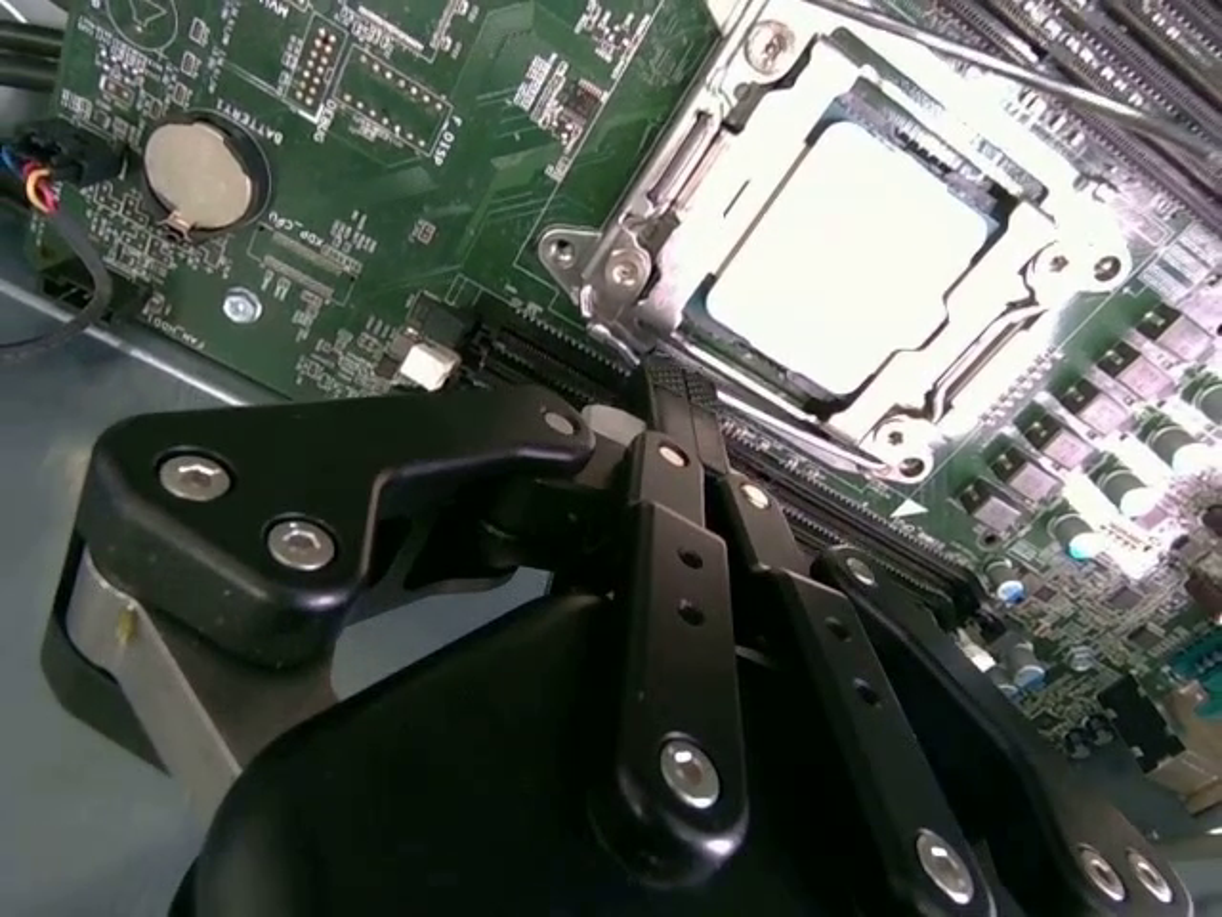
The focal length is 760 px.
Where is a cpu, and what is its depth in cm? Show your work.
Pixel: (850, 256)
Edges: (783, 363), (922, 171)
Size in the image = √((922 - 783)² + (363 - 171)²) = 237 px
Physical size ≈ 4.3 cm
Depth = focal length · physical size / size in the image = 760 · 4.3 / 237 = 13.8 cm
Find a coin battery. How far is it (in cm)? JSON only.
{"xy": [197, 172], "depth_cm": 14.2}
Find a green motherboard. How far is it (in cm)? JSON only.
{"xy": [384, 113], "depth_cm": 14.1}
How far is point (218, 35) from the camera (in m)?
0.135
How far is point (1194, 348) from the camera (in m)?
0.153
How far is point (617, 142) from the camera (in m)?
0.142
